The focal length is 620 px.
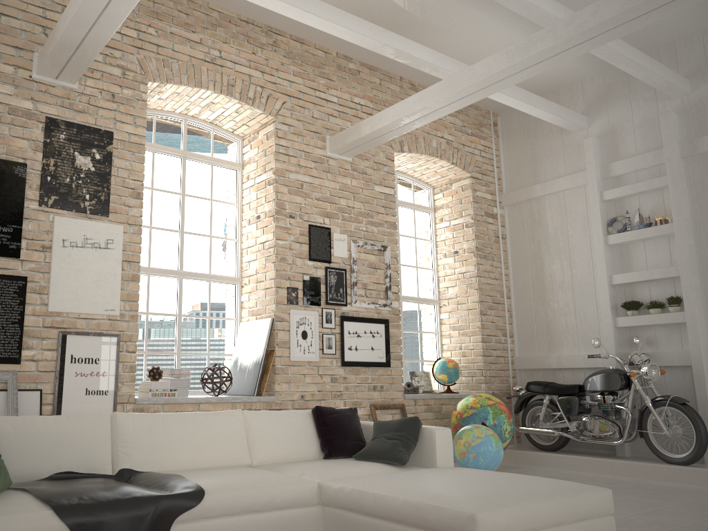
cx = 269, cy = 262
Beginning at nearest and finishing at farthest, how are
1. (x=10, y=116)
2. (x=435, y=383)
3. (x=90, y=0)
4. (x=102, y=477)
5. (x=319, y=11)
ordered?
(x=102, y=477), (x=90, y=0), (x=10, y=116), (x=319, y=11), (x=435, y=383)

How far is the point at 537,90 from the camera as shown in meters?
8.17

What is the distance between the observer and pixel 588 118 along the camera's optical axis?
25.4 ft

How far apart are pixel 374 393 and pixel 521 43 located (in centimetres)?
374

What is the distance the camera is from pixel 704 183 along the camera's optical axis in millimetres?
6577

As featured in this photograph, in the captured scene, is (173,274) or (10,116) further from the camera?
(173,274)

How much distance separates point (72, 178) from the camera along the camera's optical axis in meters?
5.18

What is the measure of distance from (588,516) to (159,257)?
4.38 metres

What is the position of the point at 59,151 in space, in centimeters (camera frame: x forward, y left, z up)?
(515, 175, 93)

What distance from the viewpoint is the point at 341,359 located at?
6.51 m

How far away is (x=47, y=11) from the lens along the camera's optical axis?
17.4 feet

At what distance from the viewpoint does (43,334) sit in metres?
4.85

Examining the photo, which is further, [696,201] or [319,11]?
[696,201]

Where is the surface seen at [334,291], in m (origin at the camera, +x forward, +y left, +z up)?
(6.58, -0.70, -0.31)

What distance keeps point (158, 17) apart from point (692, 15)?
5.56 meters

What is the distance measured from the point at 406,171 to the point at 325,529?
5871 millimetres

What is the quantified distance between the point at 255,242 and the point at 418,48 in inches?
99.9

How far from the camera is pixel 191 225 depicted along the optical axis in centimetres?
655

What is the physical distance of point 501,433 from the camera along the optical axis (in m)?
6.46

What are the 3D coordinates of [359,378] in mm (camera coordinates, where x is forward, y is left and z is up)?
(6600, -965, -1244)

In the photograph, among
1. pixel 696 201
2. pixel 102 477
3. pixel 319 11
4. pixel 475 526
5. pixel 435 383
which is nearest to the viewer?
pixel 475 526

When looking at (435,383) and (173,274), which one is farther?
(435,383)

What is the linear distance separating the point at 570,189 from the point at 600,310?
1.58 m
